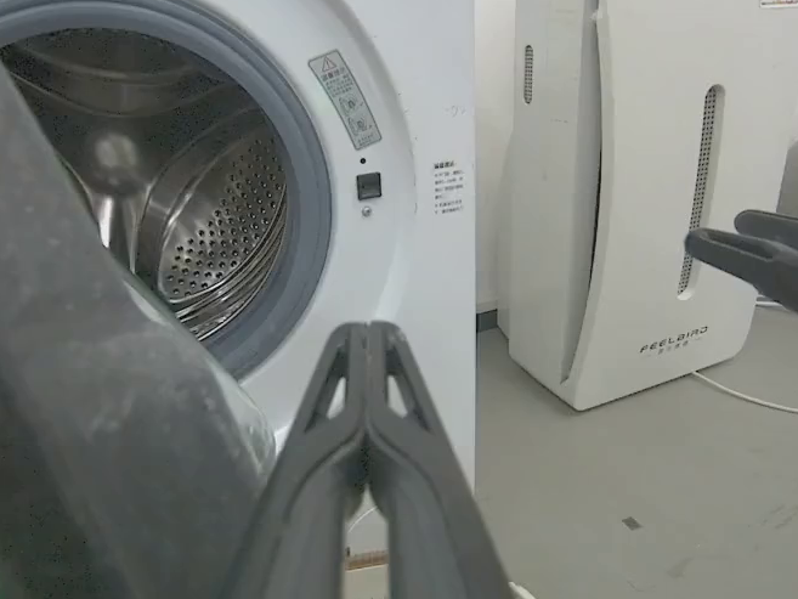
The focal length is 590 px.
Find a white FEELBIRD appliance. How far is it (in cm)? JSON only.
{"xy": [651, 126], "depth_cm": 77.1}
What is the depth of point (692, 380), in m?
1.03
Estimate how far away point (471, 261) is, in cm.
55.8
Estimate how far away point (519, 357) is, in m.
1.11
